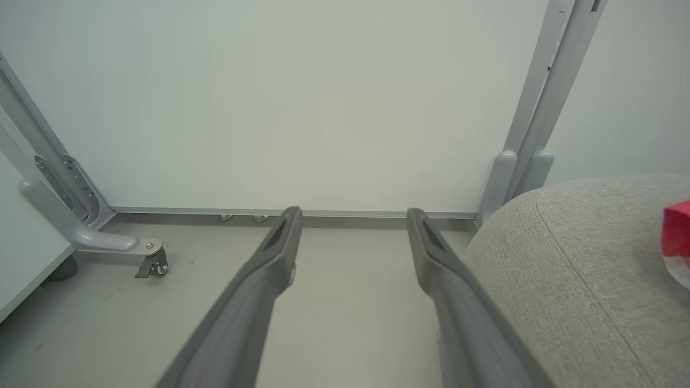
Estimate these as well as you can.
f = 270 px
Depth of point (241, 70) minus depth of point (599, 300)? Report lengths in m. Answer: 0.281 metres.
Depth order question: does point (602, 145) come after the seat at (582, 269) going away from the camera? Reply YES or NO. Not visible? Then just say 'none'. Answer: YES.
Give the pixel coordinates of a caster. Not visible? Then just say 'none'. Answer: (153, 264)
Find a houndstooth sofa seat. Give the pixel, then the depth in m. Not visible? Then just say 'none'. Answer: none
